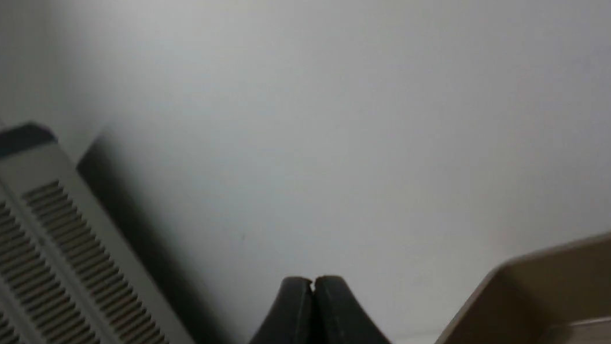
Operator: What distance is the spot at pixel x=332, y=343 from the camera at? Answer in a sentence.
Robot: Relative to the camera, the spot at pixel x=332, y=343 sits at a depth of 9.0 cm.
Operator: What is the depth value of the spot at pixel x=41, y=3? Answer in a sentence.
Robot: The distance between the lens and the spot at pixel x=41, y=3 is 116.5 cm.
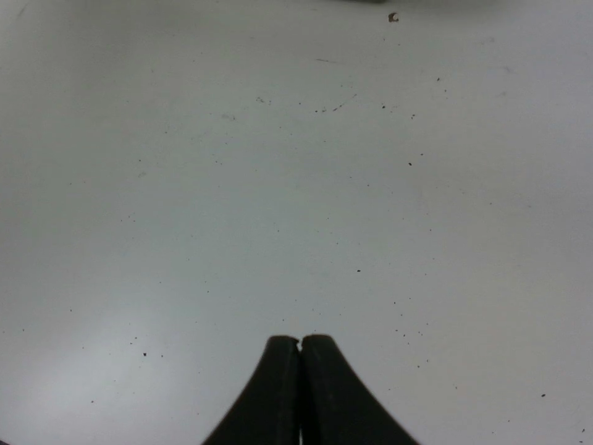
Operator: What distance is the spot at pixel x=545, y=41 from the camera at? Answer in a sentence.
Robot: Relative to the camera, the spot at pixel x=545, y=41 sits at a depth of 43.5 cm.
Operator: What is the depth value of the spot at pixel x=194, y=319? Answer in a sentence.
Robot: The distance between the lens and the spot at pixel x=194, y=319 is 38.6 cm.
